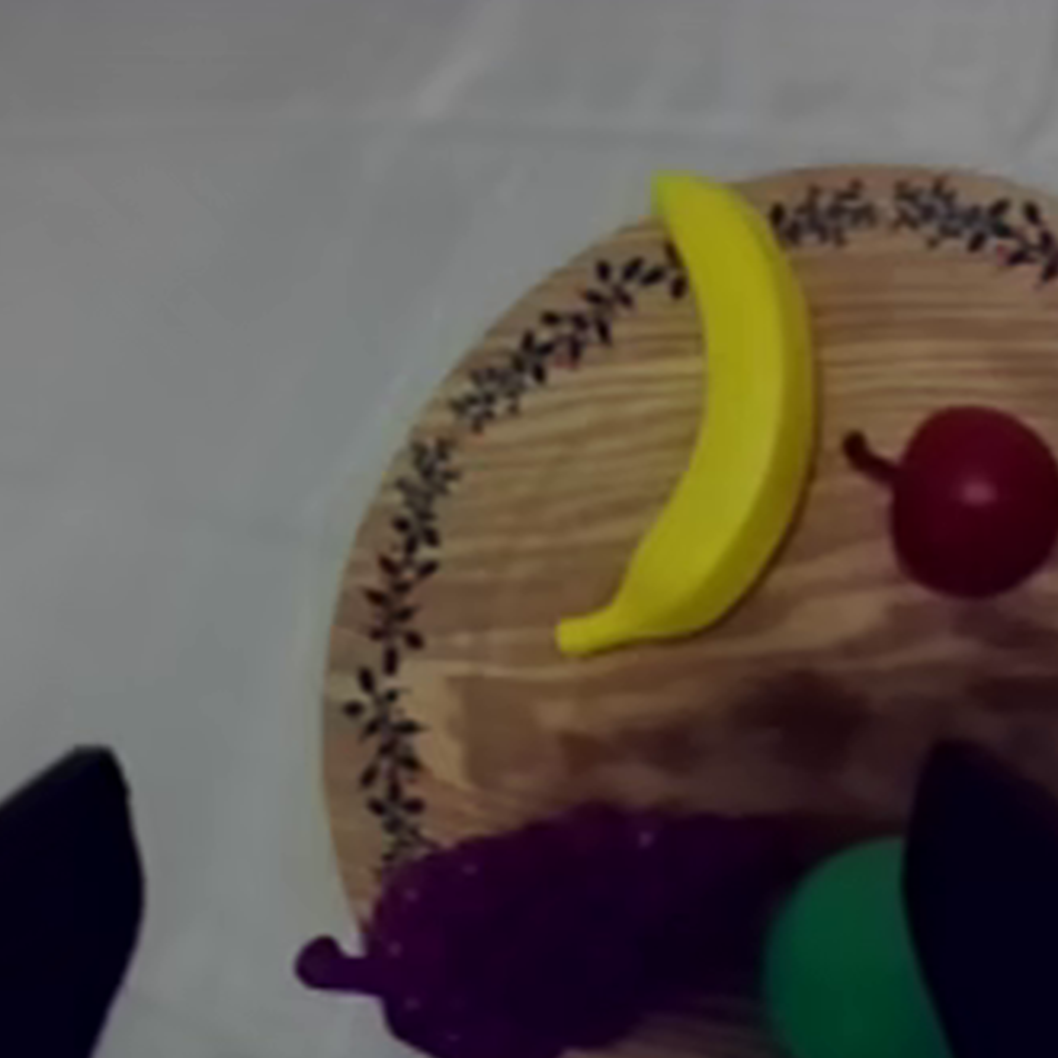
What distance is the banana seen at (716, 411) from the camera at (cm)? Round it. From the lens, the banana seen at (716, 411) is about 34 cm away.
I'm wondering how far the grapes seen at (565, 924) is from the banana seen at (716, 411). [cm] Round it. From the banana seen at (716, 411) to the grapes seen at (565, 924) it is 14 cm.
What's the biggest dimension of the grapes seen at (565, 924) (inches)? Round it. The span of the grapes seen at (565, 924) along its longest direction is 5 in.
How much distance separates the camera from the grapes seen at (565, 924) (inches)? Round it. Along the camera's viewing axis, the grapes seen at (565, 924) is 12 in out.
